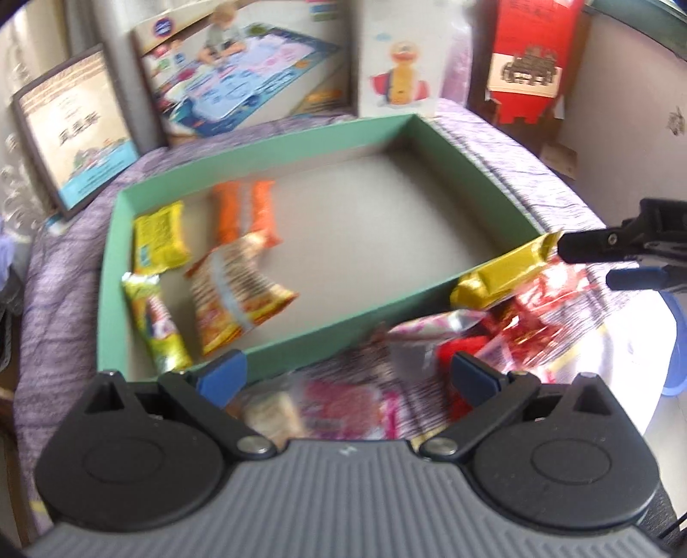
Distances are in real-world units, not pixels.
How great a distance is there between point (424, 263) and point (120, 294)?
0.941 feet

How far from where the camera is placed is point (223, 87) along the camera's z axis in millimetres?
395

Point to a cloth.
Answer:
(65,275)

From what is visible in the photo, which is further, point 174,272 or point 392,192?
point 392,192

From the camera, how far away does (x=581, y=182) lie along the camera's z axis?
1.11 metres

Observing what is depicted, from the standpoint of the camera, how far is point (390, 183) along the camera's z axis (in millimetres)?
360

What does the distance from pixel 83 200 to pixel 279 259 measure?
358 mm

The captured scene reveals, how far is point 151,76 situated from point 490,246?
498mm

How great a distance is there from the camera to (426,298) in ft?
0.74

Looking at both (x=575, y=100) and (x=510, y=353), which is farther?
(x=575, y=100)

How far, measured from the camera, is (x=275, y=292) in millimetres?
222

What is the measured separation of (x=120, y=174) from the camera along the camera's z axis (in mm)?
370

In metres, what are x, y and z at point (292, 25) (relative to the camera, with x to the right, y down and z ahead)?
(-0.079, -0.366, 0.357)

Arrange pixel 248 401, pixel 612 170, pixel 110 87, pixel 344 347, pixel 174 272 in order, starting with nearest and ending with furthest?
1. pixel 248 401
2. pixel 344 347
3. pixel 174 272
4. pixel 110 87
5. pixel 612 170

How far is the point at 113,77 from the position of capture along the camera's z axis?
12.14 inches

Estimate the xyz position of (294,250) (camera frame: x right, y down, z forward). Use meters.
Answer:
(-0.049, -0.024, 0.301)

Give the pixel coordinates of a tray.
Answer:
(301, 344)

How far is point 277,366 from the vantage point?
0.22 metres

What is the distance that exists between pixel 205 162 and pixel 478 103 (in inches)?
33.15
